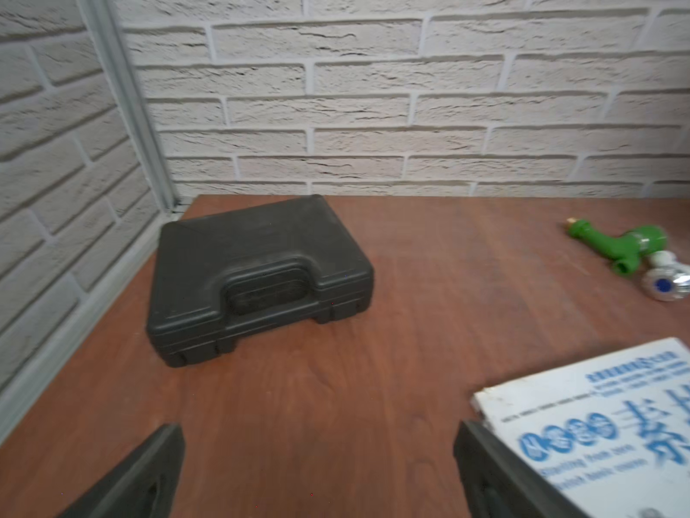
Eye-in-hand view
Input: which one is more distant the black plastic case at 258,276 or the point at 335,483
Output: The black plastic case at 258,276 is the more distant one.
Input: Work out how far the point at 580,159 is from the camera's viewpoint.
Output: 55.4 centimeters from the camera.
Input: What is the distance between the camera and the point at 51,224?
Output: Roughly 29.9 centimeters.
